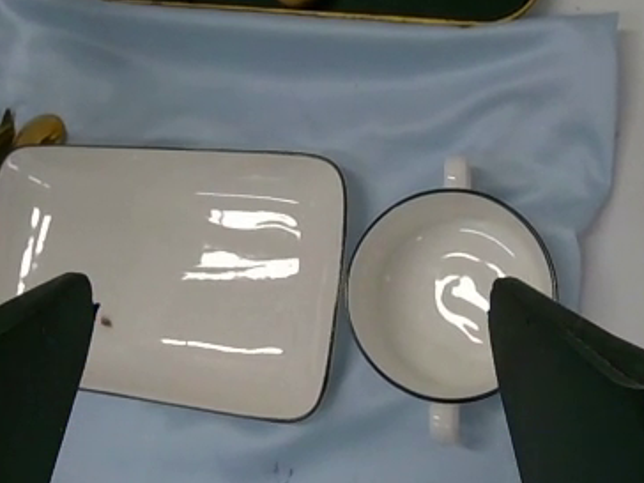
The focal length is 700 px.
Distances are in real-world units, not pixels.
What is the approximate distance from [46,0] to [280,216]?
249mm

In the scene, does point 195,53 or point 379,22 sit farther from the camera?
point 195,53

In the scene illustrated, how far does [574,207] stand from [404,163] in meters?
0.10

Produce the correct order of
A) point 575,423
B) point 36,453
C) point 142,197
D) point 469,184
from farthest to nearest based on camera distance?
1. point 142,197
2. point 469,184
3. point 36,453
4. point 575,423

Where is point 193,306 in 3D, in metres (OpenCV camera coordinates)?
(-0.078, 0.039, 0.425)

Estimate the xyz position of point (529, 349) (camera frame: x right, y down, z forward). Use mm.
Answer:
(36, 18, 121)

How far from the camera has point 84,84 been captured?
0.49m

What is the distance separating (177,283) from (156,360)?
4.8 cm

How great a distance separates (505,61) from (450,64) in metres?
0.03

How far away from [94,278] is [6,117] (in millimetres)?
154

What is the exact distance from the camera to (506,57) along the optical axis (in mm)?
390

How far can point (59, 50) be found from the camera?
49.9cm

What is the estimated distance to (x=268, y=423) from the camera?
1.350ft

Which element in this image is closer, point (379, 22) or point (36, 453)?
point (36, 453)

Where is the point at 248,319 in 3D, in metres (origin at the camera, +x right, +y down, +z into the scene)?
(-0.043, 0.045, 0.411)

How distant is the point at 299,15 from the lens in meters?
0.43

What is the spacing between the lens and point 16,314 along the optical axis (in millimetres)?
118

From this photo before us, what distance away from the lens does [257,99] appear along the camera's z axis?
1.468ft

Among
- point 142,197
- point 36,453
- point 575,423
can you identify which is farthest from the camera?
point 142,197

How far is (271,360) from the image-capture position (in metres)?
0.40

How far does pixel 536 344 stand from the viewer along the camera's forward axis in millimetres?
116

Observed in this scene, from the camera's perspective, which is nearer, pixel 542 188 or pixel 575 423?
pixel 575 423

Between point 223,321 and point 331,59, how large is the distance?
17.3 cm
